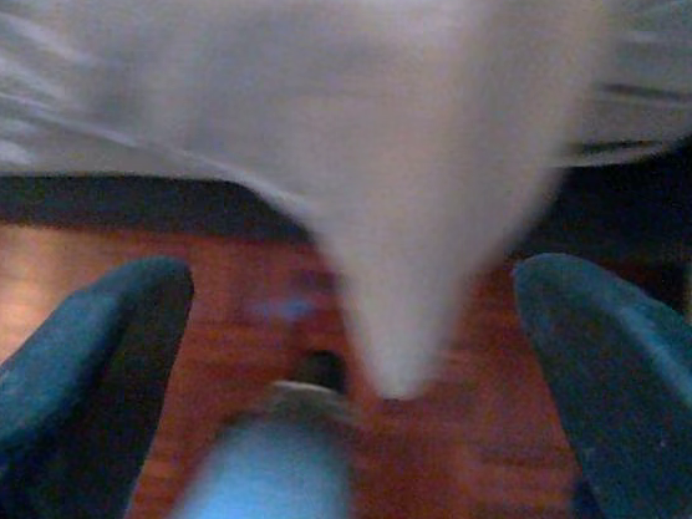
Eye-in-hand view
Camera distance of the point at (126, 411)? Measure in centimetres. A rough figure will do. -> ~7 cm
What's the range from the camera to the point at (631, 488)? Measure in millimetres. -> ~70 mm
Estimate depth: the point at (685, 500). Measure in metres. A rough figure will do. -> ~0.06 m
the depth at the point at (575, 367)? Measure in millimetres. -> ~84 mm
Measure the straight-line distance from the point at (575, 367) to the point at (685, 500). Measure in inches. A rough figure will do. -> ~1 in
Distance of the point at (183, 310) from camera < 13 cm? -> yep
